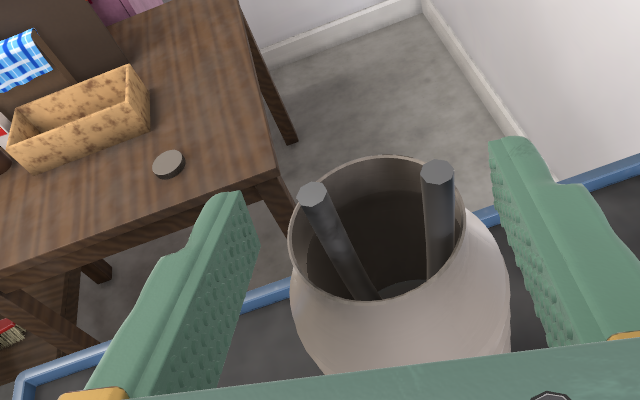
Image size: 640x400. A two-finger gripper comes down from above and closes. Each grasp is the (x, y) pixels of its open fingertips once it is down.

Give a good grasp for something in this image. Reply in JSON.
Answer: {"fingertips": [[151, 179], [188, 153]]}

